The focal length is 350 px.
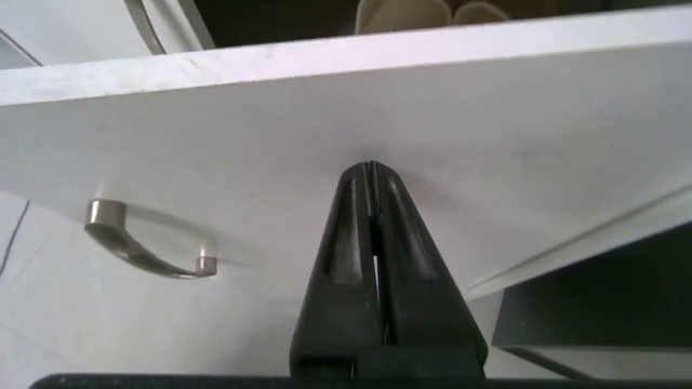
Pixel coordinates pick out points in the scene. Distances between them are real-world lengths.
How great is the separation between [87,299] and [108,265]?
0.337ft

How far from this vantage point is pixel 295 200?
17.0 centimetres

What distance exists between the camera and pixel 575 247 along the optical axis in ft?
0.80

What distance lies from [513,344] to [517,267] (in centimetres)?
50.4

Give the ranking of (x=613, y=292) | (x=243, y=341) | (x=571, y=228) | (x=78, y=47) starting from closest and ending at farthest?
(x=571, y=228) → (x=78, y=47) → (x=613, y=292) → (x=243, y=341)

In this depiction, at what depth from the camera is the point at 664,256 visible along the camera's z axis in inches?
15.22

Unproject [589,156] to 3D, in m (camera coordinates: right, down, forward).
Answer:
(0.093, -0.014, 0.134)

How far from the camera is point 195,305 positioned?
0.93 meters

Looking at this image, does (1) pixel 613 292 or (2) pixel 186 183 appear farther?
(1) pixel 613 292

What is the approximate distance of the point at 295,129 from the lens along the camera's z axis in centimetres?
11.6

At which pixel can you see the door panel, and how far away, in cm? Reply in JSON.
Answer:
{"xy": [323, 119], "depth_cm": 11.3}

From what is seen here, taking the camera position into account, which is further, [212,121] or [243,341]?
[243,341]

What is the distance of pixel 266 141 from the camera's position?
12.3cm

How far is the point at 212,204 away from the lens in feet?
0.57

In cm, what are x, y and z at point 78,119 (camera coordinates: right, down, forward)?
(-8.5, -2.3, 11.2)

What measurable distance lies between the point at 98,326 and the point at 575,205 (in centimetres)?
113.1

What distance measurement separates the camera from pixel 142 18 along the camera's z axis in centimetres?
20.8

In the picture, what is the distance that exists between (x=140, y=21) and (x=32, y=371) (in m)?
1.12
